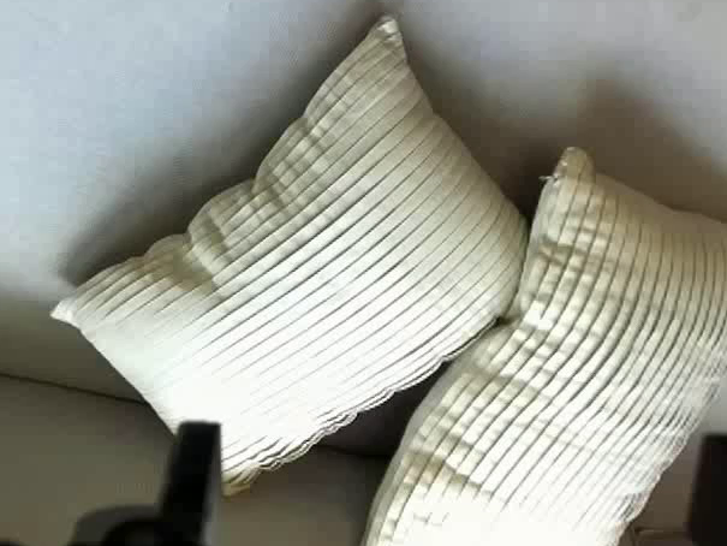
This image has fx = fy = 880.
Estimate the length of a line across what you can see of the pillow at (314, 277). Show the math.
Real size: about 38.9 cm
Edges: (160, 414), (464, 146)
Size in the image = sqrt((464 - 160)^2 + (414 - 146)^2) = 405 px
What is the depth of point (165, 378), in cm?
86.5
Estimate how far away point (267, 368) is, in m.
0.82
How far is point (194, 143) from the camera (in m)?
0.83
